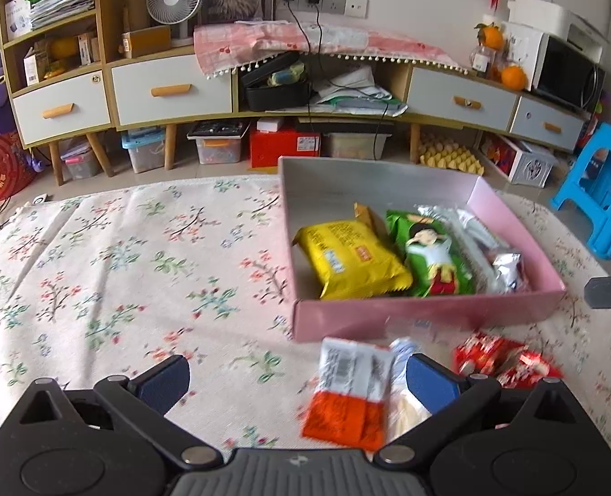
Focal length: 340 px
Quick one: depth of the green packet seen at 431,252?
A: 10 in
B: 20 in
A
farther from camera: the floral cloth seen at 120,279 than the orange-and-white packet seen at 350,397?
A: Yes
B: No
A
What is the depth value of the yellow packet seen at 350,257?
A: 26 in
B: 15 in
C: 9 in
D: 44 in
C
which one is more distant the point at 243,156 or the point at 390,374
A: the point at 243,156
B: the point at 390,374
A
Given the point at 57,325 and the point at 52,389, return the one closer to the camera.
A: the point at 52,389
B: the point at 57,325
A
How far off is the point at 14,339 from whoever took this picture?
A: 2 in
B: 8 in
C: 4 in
B
